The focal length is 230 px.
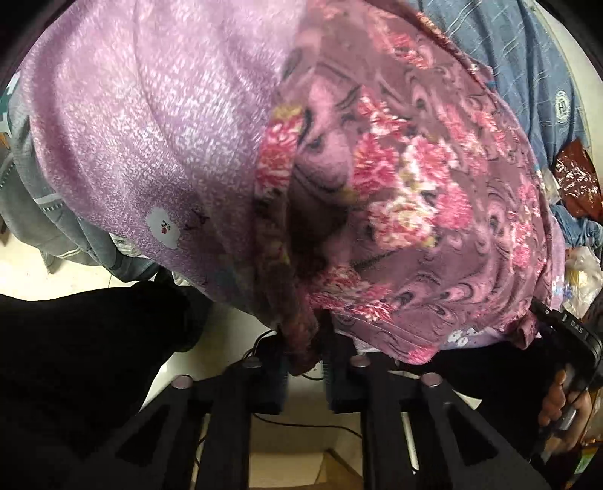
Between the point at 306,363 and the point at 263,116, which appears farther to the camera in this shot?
the point at 306,363

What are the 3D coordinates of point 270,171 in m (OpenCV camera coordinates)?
(-0.010, -0.026, 0.069)

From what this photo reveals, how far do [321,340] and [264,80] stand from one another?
0.336 feet

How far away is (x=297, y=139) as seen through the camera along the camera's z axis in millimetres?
67

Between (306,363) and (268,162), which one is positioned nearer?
(268,162)

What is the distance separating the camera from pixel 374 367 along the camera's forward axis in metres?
0.07

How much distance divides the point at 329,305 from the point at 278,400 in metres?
0.05

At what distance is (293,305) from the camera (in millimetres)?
89

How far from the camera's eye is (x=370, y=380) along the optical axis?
2.72 inches

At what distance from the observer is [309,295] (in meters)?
0.10

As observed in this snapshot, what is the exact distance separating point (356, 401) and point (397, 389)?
0.01m

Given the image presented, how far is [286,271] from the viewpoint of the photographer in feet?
0.27

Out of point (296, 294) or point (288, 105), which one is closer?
point (288, 105)

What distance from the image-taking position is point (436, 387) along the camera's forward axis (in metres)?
0.06

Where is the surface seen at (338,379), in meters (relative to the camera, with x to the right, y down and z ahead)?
(0.013, 0.044, 0.075)

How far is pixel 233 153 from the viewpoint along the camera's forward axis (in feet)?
0.21

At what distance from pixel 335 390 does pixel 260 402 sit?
0.03m

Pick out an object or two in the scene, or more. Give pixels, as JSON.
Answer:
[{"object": "grey garment", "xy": [23, 204]}, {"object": "lilac cloth", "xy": [151, 132]}, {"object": "thin cable", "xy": [295, 425]}]
